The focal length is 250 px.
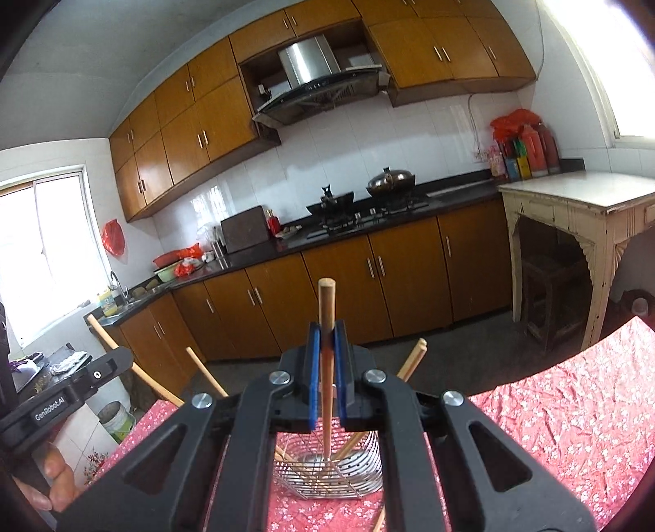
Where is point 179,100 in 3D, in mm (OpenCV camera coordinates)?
(-1139, -1285, 1374)

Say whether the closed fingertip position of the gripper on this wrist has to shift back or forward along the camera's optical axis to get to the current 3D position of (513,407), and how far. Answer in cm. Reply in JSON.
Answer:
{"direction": "forward", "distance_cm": 12.6}

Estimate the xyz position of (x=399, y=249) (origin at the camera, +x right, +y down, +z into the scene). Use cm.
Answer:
(38.1, -9.1, 127.4)

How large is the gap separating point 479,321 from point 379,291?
0.69 meters

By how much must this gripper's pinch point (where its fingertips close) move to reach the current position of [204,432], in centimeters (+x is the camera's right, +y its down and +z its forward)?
(-3.6, 1.1, -7.5)

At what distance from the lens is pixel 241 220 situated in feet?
6.37

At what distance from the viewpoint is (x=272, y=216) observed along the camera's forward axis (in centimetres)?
187.9

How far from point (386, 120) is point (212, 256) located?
179.6 cm

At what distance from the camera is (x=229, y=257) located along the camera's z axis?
1872mm

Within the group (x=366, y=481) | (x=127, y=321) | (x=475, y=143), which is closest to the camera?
(x=366, y=481)

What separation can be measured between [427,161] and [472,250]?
778 millimetres

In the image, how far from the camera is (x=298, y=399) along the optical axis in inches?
2.89

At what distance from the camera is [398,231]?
4.090ft

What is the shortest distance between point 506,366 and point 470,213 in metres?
0.80

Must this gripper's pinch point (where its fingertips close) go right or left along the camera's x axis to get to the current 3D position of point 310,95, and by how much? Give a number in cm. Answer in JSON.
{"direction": "left", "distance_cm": 9.8}

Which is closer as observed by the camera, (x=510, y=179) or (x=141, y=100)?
(x=510, y=179)

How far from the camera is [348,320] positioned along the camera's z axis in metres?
1.47

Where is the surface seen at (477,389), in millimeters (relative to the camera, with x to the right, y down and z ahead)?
(683, 554, 889)

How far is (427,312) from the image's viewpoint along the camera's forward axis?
1368mm

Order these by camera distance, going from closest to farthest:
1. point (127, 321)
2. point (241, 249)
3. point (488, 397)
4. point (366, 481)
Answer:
point (366, 481) < point (488, 397) < point (127, 321) < point (241, 249)

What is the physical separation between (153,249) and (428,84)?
9.092ft

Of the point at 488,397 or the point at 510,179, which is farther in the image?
the point at 510,179

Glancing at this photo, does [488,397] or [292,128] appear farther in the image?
[292,128]

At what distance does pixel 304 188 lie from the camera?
71.78 inches

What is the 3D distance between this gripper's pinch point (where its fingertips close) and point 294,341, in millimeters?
1548

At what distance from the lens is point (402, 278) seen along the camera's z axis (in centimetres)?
132.4

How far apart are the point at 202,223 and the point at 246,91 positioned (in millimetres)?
1258
